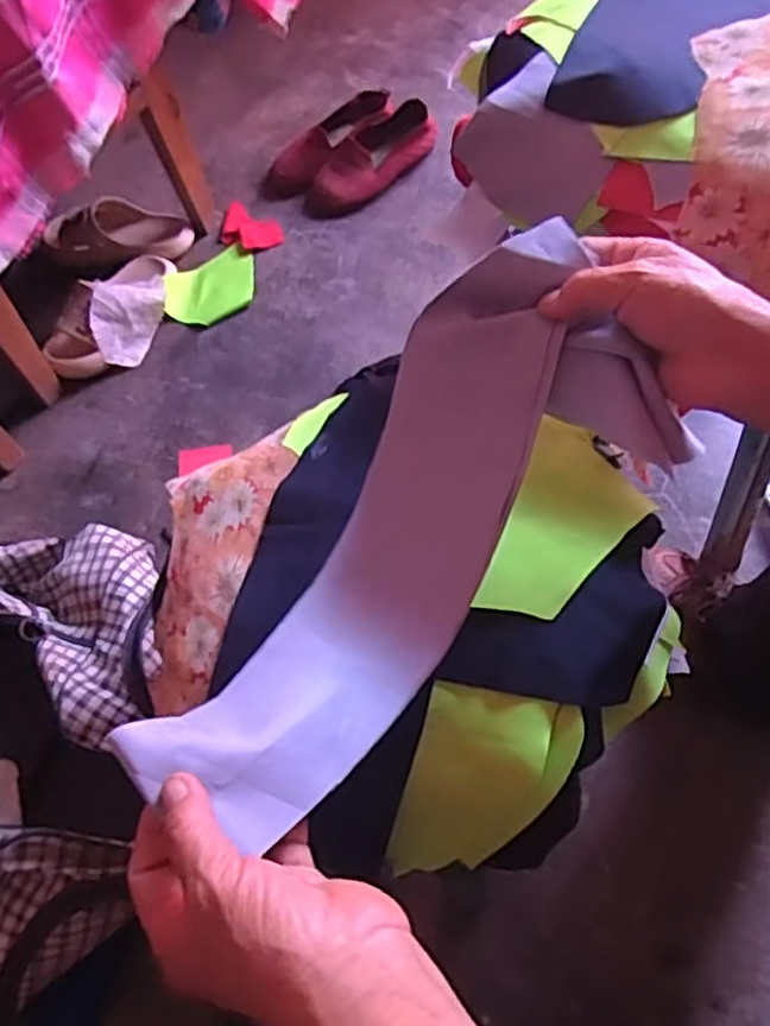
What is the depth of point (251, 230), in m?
1.115
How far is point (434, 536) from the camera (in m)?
0.343
